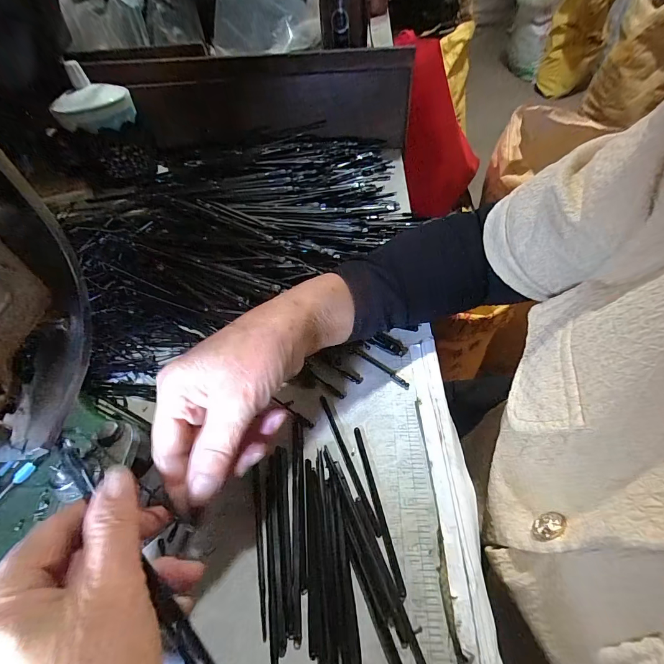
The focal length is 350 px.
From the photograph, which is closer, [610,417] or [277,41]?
[610,417]

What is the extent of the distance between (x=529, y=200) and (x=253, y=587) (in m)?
0.31

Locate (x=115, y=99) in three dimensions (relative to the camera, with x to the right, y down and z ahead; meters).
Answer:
(-0.268, -0.287, 0.434)

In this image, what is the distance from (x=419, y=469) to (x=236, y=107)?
1.701 feet

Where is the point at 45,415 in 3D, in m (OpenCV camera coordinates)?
(-0.142, 0.041, 0.174)

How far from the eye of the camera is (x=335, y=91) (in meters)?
0.48

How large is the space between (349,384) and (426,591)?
0.14 m

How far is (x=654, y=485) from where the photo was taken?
156mm

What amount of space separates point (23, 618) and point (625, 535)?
23.5 cm

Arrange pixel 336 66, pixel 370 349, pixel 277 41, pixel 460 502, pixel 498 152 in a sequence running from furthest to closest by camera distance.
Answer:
pixel 498 152, pixel 277 41, pixel 336 66, pixel 370 349, pixel 460 502

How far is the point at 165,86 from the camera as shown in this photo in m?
0.49

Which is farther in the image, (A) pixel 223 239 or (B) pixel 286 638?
(A) pixel 223 239

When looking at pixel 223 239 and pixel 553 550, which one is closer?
pixel 553 550

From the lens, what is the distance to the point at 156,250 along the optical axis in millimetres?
349

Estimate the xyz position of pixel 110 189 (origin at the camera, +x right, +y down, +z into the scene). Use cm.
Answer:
(-30.3, -19.5, 48.1)

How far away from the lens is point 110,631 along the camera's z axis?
11.9 cm

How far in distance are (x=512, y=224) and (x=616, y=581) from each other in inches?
8.53

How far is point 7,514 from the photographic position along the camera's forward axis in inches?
8.15

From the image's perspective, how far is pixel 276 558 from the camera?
0.21 metres

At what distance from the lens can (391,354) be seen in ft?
0.96

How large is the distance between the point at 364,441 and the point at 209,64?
1.735 feet

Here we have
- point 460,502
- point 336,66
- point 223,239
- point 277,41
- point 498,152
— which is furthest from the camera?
point 498,152

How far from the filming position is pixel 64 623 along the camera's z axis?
0.12m
